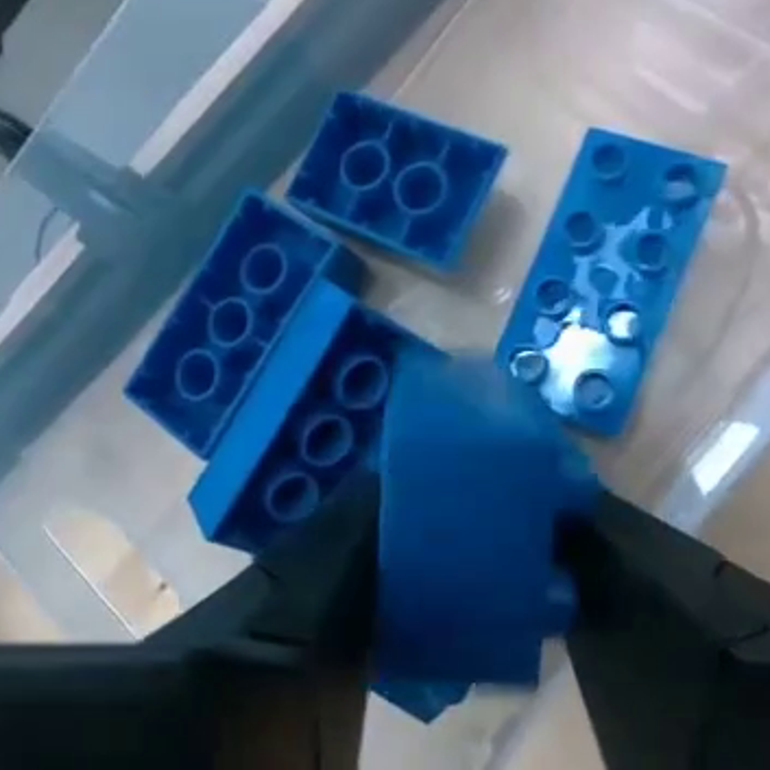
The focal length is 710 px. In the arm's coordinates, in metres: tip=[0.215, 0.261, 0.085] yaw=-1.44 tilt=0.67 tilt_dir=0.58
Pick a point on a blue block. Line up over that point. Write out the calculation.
Blue block: pixel (459, 533)
Spot straight below the gripper: (460, 506)
Gap right in the image ≈ 0.006 m
Gap up in the image ≈ -0.005 m
Image right, in the arm's axes = (cos(yaw), sin(yaw)) = (cos(-1.44), sin(-1.44)) = (0.130, -0.991)
Image up, in the arm's axes = (-sin(yaw), cos(yaw)) = (0.991, 0.130)
Move = gap right × image right + gap up × image up = 0.006 × (0.130, -0.991) + (-0.005) × (0.991, 0.130) = (-0.004, -0.007) m
Target = tip + move = (0.215, 0.261) + (-0.004, -0.007) = (0.211, 0.254) m
Length of the move = √((-0.004)² + (-0.007)²) = 0.008 m
Lined up already (within 0.02 m)? 0.008 < 0.02, so yes
